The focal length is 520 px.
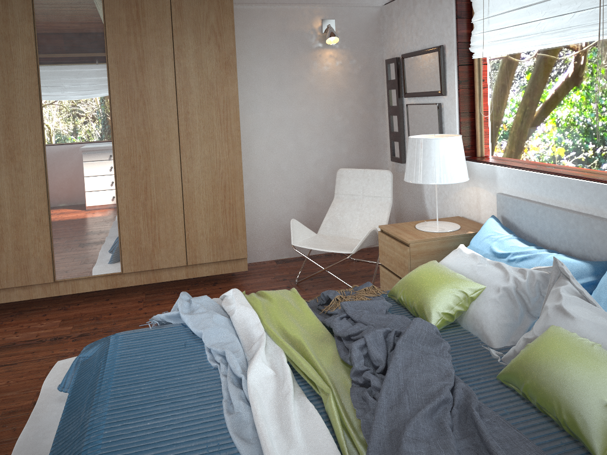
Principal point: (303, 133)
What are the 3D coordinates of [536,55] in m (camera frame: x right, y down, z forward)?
(1.35, -0.45, 3.00)

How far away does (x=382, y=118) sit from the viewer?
15.5 feet

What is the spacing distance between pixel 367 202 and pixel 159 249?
1.61 meters

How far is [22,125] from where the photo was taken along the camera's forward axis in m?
3.40

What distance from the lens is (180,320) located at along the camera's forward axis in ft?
8.40

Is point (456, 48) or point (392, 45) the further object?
point (392, 45)

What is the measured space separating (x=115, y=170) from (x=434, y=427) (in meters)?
2.77

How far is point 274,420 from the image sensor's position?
5.43 ft

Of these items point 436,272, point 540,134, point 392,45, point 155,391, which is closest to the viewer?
point 155,391

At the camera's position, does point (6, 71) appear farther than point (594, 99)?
Yes

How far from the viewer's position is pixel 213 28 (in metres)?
3.70

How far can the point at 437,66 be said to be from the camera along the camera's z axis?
3732mm

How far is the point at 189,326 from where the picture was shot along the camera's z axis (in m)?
2.37

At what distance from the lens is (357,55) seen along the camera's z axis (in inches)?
182

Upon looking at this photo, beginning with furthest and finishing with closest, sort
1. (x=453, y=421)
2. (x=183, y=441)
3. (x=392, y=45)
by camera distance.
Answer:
(x=392, y=45), (x=183, y=441), (x=453, y=421)

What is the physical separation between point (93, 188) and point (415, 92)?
8.15 feet

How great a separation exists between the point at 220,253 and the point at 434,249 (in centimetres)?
157

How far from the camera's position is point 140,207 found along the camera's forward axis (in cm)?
362

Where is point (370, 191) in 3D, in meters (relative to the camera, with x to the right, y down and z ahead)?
(0.53, 0.45, 4.08)

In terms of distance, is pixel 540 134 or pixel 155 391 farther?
pixel 540 134

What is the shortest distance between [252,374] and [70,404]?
0.76 metres

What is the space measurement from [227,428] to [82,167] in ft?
7.73

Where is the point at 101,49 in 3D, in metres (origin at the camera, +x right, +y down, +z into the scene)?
(-1.37, -0.57, 3.52)
